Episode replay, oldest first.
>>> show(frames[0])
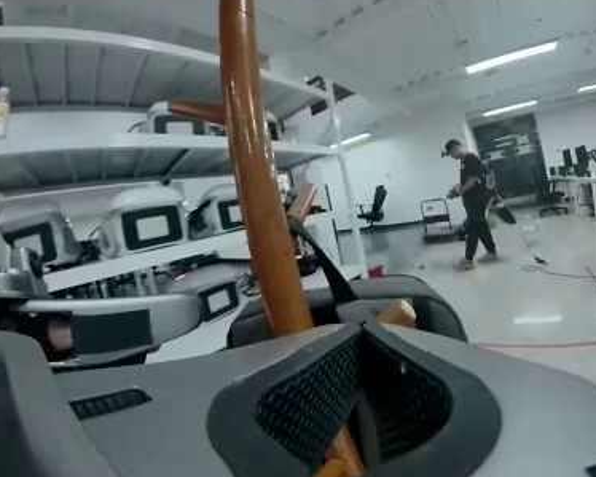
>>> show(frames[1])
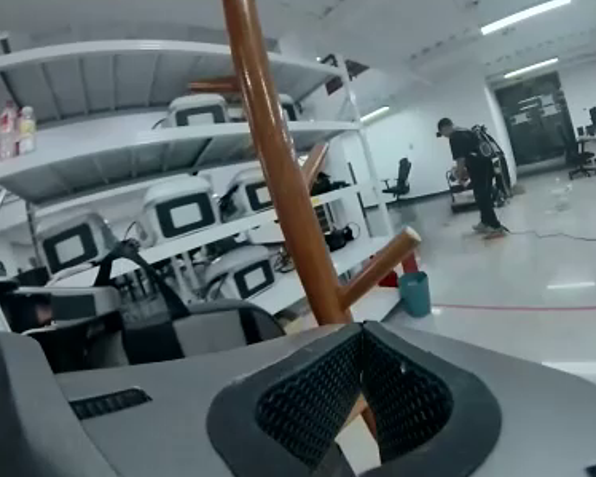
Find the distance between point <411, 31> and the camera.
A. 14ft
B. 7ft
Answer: B
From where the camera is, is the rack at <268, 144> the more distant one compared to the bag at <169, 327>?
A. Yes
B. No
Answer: B
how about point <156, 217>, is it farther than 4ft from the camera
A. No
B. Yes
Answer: A
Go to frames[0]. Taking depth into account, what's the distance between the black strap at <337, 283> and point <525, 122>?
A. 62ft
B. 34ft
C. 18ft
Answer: C
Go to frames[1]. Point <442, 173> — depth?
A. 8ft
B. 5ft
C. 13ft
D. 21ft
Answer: C
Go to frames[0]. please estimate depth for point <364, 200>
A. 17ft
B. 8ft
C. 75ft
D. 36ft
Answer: A
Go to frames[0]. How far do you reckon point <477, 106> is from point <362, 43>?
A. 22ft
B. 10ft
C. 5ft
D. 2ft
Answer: B
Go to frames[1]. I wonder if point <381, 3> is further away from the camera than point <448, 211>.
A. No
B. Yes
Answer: A
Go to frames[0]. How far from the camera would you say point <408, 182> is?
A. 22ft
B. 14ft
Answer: B
